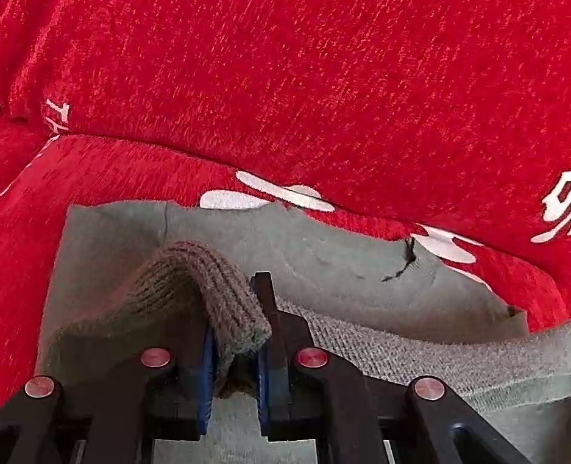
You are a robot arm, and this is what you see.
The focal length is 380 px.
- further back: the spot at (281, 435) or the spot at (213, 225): spot at (213, 225)
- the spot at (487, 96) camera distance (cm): 27.3
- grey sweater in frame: Yes.
